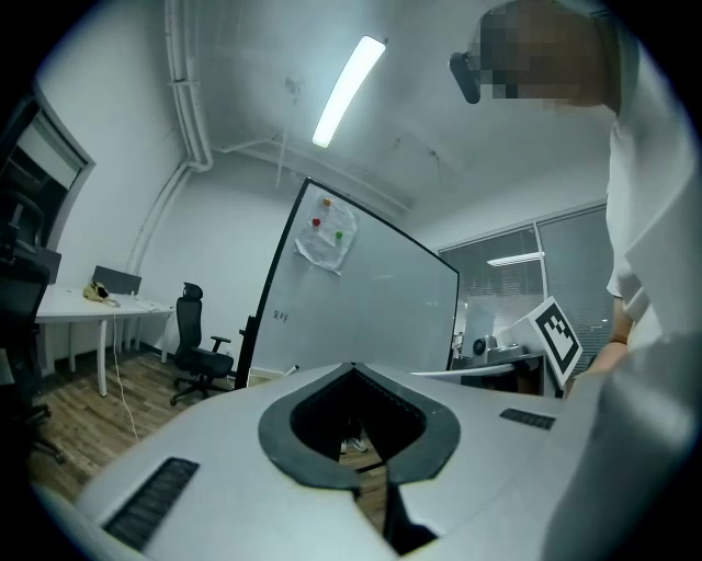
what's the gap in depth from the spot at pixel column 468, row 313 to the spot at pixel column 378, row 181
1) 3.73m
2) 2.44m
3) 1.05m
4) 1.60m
3
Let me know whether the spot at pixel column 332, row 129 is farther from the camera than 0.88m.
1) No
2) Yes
2
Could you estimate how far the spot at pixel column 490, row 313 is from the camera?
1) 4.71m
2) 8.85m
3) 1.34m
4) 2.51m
3
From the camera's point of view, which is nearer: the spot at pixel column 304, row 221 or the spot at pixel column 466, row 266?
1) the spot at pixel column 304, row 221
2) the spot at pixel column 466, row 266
1
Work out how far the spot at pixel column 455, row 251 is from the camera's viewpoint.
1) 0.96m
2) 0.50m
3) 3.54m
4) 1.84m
4
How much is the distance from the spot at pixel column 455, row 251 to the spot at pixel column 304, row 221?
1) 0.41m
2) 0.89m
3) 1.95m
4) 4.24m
3
